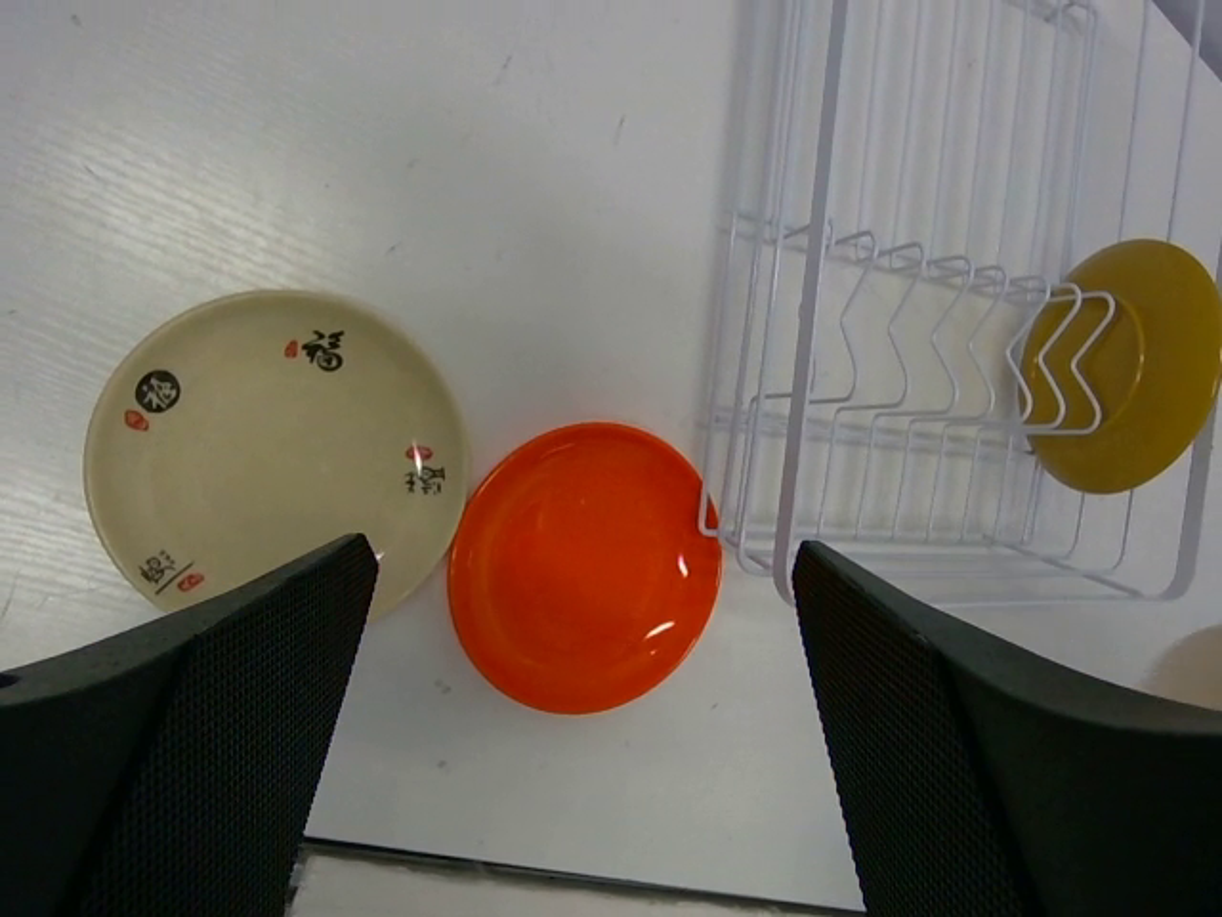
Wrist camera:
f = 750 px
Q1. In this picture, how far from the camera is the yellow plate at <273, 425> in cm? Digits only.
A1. 32.2

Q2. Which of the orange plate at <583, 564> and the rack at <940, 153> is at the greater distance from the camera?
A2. rack

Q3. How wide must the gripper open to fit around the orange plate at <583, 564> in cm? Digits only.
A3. 13.8

